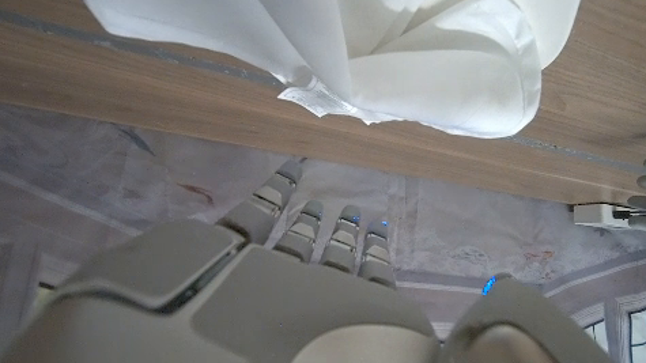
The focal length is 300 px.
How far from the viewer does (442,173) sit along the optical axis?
56.8 cm

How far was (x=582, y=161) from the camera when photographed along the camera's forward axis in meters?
0.423

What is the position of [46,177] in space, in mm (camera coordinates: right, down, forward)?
(-393, -4, 480)

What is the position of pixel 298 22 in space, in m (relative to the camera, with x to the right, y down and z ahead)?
(-0.009, -0.061, 0.129)

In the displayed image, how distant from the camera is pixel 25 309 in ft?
1.504

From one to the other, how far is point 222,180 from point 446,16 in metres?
0.442

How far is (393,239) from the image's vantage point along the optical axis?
589 millimetres

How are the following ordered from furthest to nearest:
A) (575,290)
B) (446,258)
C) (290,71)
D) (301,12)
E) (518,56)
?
(575,290) > (446,258) > (290,71) > (518,56) > (301,12)

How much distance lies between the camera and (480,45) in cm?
17.7

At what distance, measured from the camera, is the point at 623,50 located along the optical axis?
0.648 ft

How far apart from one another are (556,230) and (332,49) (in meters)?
0.878

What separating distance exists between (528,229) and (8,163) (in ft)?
3.236

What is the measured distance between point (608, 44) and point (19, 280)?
2.312 ft

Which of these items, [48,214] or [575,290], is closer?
[48,214]

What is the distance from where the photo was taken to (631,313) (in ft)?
2.454

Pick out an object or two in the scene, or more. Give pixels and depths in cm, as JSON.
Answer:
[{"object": "crumpled white cloth", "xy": [362, 21], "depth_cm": 18.8}]

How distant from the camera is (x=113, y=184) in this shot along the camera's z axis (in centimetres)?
49.5

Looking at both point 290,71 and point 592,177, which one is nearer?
point 290,71
